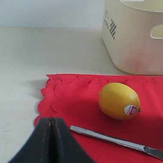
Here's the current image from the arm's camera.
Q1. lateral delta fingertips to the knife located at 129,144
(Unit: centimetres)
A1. right 11.1 cm

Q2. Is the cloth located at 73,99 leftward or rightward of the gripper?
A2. right

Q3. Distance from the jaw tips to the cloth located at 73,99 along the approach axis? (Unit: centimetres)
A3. roughly 25.6 cm

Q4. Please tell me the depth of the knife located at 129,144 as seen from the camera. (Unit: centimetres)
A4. roughly 30.7 cm

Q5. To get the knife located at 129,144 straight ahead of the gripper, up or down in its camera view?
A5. down

